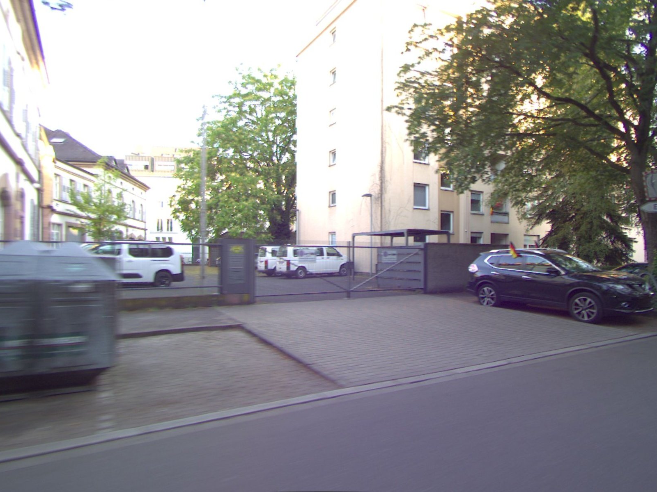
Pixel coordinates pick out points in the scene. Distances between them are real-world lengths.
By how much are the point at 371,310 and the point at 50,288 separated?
23.0ft

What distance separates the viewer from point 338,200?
90.3ft

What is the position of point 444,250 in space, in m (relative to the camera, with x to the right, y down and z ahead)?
(4.25, 0.17, 14.94)

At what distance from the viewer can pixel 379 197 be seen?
78.5 ft

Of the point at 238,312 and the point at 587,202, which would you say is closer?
the point at 238,312

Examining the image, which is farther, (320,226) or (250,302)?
(320,226)

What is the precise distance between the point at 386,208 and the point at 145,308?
672 inches

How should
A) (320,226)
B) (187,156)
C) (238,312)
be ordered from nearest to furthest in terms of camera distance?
1. (238,312)
2. (320,226)
3. (187,156)

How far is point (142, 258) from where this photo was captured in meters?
15.3

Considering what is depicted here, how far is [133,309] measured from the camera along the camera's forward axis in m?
9.32

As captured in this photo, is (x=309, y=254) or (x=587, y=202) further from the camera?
(x=587, y=202)

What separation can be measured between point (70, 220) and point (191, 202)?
31.5ft

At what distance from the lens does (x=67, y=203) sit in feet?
106

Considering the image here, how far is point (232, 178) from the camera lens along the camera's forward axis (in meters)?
32.1

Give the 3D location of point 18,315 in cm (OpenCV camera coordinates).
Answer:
(-318, 68, 411)

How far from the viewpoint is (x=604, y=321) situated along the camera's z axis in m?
9.45

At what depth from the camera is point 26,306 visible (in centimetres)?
417

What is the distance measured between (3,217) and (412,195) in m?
20.4

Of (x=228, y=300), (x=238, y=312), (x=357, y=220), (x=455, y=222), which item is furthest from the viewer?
(x=455, y=222)

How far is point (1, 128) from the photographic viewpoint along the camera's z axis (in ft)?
39.6

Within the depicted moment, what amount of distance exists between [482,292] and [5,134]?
51.3 feet

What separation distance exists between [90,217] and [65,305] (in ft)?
98.0

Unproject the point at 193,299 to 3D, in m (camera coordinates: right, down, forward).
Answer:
(-3.46, 1.31, 10.33)
